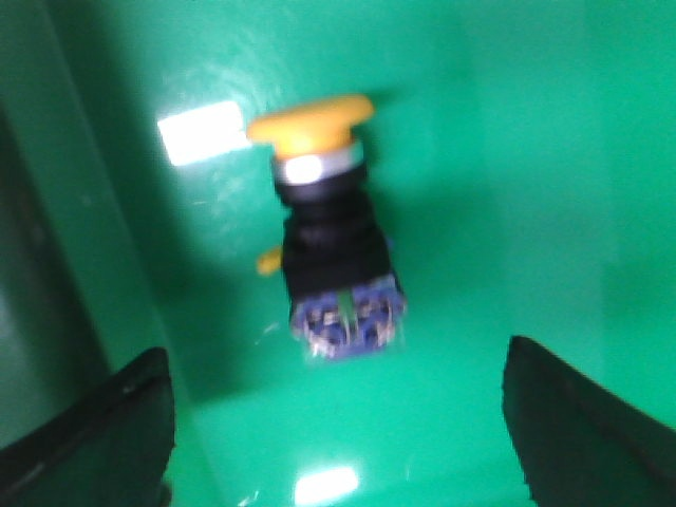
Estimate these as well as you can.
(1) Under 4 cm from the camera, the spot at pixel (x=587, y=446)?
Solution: no
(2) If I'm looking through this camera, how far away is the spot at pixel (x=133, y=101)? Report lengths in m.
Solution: Depth: 0.169 m.
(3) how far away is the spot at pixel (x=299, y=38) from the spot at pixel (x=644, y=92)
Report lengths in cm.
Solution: 11.7 cm
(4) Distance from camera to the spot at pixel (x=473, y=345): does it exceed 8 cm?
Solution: yes
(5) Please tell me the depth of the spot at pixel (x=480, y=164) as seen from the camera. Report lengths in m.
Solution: It's about 0.182 m away.
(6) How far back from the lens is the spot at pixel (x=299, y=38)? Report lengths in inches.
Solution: 6.6 in from the camera.
